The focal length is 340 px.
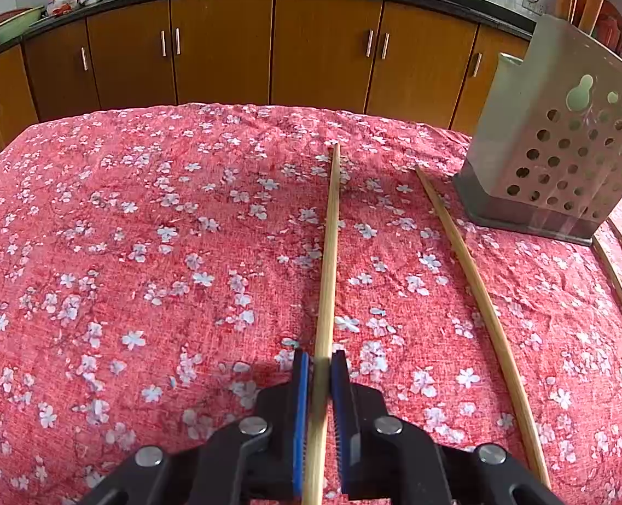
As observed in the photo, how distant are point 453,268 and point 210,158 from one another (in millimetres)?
176

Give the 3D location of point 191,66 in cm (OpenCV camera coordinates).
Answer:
(-46.4, -73.0, 110.6)

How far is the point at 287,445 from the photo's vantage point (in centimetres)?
6.8

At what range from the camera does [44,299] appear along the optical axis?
0.442 ft

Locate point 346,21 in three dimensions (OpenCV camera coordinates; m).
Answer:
(0.119, -0.839, 1.001)

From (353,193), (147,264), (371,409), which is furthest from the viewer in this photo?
(353,193)

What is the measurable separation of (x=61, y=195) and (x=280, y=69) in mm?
1157

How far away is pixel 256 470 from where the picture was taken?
0.063 m

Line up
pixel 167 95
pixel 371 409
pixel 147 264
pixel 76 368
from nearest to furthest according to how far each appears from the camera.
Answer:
pixel 371 409, pixel 76 368, pixel 147 264, pixel 167 95

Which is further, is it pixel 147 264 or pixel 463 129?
pixel 463 129

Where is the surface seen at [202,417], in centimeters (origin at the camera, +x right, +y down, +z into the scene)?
(-4.1, 6.0, 10.9)

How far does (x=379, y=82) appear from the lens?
1.182m

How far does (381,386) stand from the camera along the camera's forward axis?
0.125 meters

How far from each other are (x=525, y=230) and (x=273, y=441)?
0.713 feet

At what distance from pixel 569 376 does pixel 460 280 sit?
8.3 cm

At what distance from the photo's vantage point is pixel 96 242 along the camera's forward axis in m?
0.165

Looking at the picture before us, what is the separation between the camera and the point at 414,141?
269 millimetres

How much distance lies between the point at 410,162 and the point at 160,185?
0.182 meters

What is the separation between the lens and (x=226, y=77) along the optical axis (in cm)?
115.3

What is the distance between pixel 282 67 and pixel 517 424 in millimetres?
1304

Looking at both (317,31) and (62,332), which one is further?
(317,31)

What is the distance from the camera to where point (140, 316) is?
0.136 metres

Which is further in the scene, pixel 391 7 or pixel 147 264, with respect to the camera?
pixel 391 7
